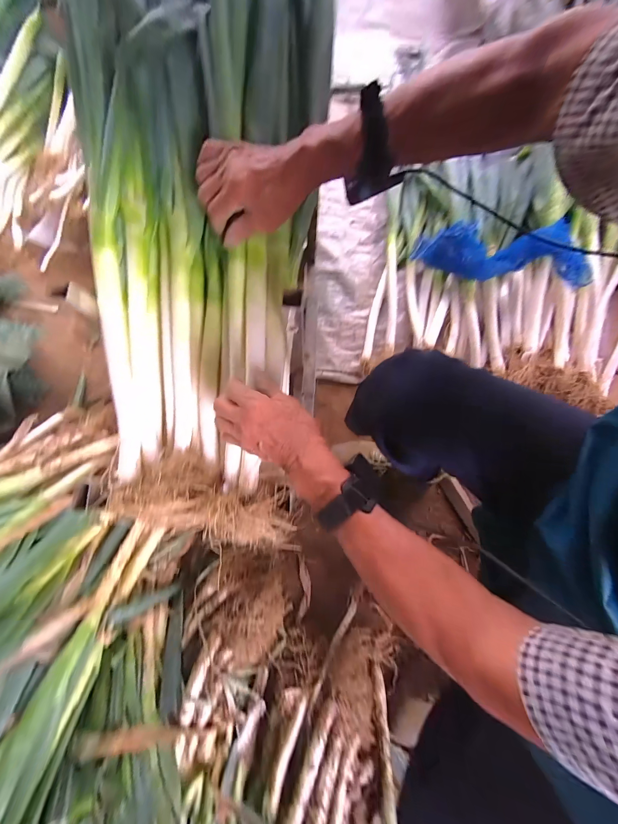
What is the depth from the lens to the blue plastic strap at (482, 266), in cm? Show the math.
Opposite edges: (410, 255), (590, 266)
Real size across the view ~ 42.7 cm
Size in pixels = sqrt((590 - 410)**2 + (266 - 255)**2) = 180 px
Focal length ~ 310 px
Distance from the camera = focal length * real size / size in pixels = 310 * 42.7 / 180 = 73.5 cm
